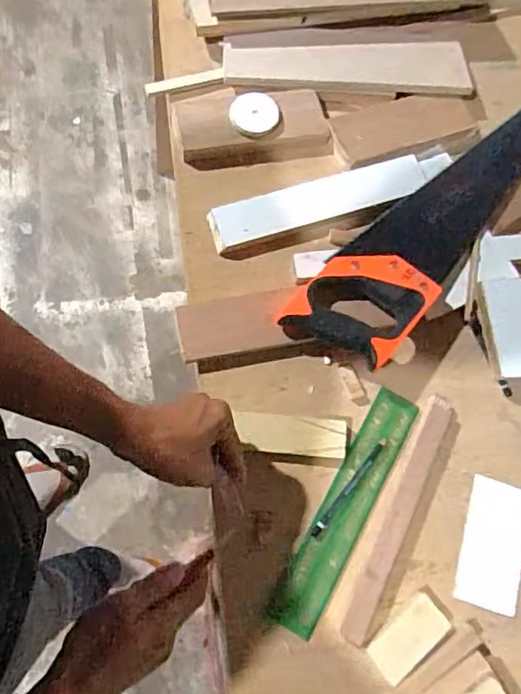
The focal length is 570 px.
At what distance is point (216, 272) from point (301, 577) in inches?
12.66

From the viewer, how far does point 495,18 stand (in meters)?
0.774

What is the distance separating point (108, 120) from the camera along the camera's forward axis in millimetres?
1566

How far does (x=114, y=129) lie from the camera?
156.8cm

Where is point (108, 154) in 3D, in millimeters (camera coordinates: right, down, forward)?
(-429, -542, 1507)

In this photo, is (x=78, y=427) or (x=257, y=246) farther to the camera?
(x=257, y=246)

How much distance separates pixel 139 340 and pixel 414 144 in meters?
0.902

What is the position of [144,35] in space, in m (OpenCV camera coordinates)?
(-0.336, -0.896, 1.531)

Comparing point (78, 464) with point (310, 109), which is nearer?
point (310, 109)

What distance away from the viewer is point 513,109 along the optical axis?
0.743 meters

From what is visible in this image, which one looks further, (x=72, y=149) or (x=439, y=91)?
(x=72, y=149)

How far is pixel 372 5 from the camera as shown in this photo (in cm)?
68.9

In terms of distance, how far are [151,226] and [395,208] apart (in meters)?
0.944

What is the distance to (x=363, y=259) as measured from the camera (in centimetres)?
61.4

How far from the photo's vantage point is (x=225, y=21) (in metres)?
0.670

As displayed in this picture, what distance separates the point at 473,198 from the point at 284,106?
0.248m

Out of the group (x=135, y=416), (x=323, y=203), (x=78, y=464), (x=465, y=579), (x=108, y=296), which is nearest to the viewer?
(x=135, y=416)

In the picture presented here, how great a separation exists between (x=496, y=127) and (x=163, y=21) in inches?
18.51

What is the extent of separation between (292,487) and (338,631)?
0.132 m

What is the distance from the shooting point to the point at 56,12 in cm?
158.2

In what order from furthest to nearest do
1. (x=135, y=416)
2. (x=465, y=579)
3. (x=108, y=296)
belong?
(x=108, y=296) > (x=465, y=579) > (x=135, y=416)

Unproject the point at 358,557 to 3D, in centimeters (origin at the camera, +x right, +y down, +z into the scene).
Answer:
(9.0, 19.8, 57.5)

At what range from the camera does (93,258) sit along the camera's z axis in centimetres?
145.5
